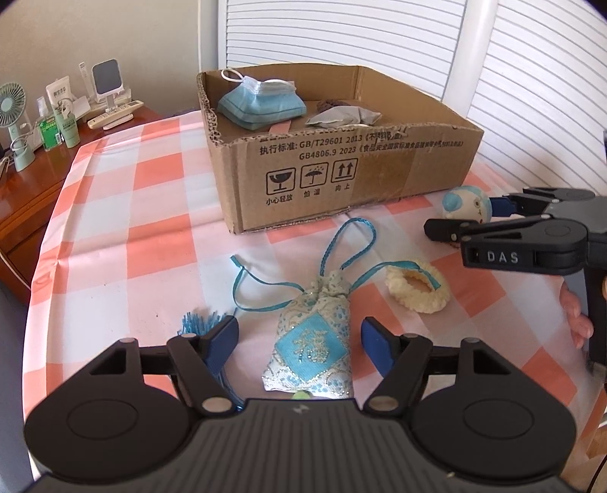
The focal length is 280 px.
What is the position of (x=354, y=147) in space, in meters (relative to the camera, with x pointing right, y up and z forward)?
(0.038, 0.074, 0.183)

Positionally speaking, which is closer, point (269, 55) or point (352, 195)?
point (352, 195)

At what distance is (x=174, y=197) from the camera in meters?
0.235

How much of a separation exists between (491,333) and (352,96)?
1.305 feet

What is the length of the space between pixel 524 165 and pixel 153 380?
545 mm

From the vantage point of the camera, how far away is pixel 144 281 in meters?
0.176

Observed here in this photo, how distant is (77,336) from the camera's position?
141mm

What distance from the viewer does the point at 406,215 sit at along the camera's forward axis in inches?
9.47

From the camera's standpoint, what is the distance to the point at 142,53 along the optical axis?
0.590 metres

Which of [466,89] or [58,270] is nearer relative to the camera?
[58,270]

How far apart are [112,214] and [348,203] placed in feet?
0.692

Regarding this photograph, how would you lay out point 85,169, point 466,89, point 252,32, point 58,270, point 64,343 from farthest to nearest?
point 252,32, point 466,89, point 85,169, point 58,270, point 64,343

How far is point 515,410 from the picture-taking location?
0.046 metres

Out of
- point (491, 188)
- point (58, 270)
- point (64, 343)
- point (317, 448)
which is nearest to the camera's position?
point (317, 448)

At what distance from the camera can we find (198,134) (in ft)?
1.044

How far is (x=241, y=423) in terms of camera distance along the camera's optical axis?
2.09 inches

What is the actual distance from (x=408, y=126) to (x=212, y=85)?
26.9cm

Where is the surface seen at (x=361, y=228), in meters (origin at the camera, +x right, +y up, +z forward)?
(0.050, 0.022, 0.224)

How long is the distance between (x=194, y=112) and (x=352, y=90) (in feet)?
0.820

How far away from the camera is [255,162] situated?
16.4 centimetres

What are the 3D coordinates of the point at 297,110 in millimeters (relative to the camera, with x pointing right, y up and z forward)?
(-3, 175, 312)

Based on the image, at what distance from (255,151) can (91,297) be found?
153mm

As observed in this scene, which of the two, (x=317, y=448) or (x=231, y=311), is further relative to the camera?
(x=231, y=311)
